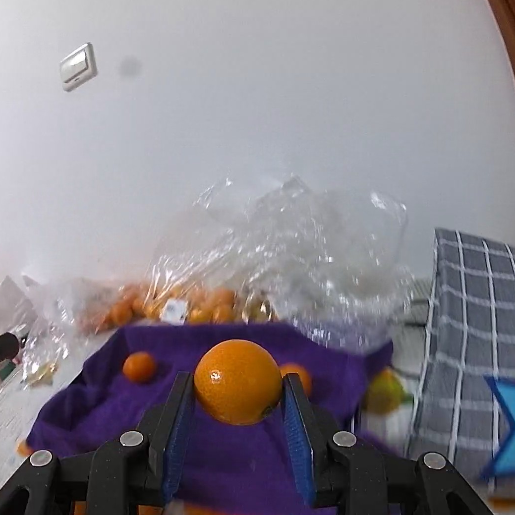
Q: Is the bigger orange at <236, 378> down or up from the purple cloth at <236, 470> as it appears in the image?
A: up
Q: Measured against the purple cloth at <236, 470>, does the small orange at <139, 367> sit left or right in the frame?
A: left
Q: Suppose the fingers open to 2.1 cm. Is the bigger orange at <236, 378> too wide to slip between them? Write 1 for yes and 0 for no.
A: 1
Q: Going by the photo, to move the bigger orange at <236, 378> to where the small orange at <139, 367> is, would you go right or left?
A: left
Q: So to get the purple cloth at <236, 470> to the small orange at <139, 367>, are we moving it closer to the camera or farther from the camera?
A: farther
